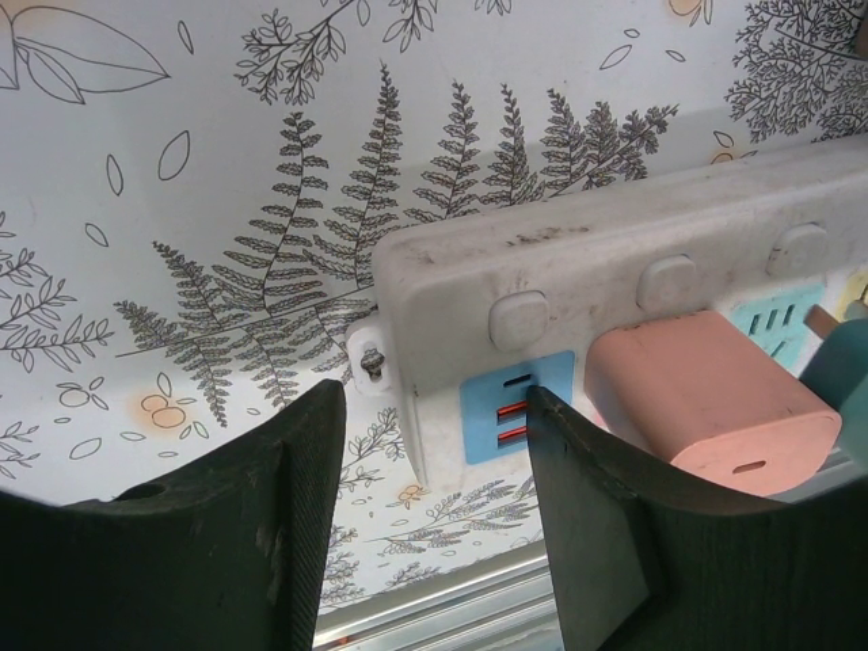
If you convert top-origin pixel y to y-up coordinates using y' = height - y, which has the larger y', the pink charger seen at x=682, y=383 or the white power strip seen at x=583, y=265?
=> The white power strip.
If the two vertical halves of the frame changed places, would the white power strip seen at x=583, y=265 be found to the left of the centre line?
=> Yes.
